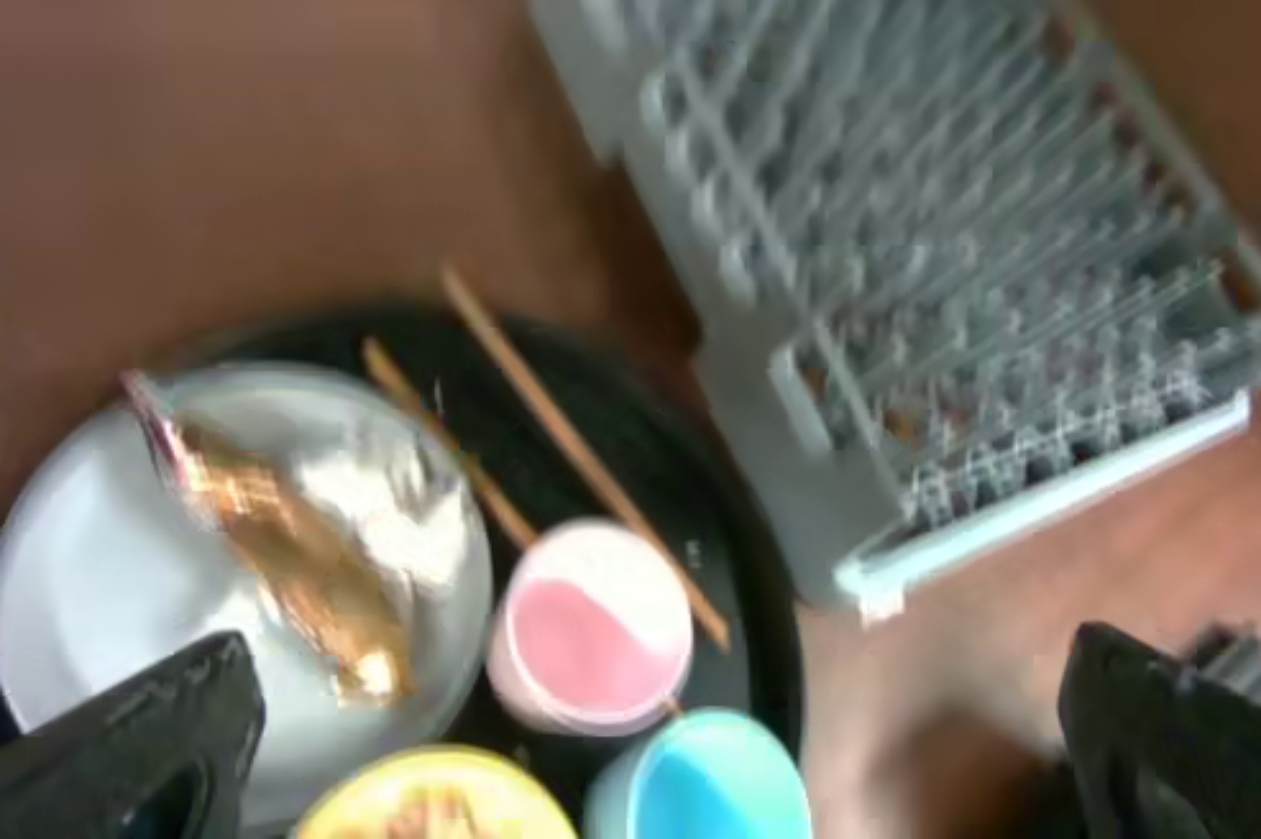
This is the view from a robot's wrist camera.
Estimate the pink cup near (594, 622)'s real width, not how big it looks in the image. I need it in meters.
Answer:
0.082 m
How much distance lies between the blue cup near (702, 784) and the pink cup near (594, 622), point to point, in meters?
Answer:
0.084 m
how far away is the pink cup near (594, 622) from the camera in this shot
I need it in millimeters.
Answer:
347 mm
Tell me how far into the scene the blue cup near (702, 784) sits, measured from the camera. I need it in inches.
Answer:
13.9 in
